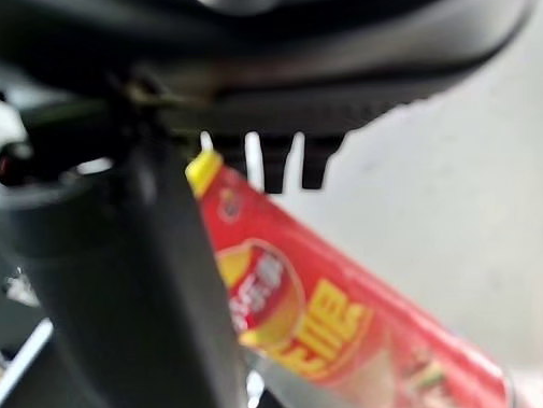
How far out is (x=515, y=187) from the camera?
0.893 ft

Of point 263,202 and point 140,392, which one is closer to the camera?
point 140,392

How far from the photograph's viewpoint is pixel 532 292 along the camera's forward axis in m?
0.215

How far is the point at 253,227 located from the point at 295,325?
4.4cm

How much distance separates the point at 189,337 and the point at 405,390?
0.122 m

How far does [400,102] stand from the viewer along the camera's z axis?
6.3cm

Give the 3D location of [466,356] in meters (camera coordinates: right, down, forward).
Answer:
(0.093, 0.073, 0.155)

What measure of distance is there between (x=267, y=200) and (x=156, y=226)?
0.262ft

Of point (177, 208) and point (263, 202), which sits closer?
point (177, 208)

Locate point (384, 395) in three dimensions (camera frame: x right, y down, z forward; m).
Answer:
(0.050, 0.086, 0.146)

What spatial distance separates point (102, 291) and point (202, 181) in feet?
0.218

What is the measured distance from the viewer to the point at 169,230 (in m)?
0.064

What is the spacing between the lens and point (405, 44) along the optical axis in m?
0.050

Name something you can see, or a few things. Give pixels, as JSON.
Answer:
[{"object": "red can", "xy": [359, 338]}]

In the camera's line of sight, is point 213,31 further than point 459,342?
No

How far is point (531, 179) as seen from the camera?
0.263m

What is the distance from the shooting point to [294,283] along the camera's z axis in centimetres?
13.2

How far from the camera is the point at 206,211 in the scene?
0.400 ft
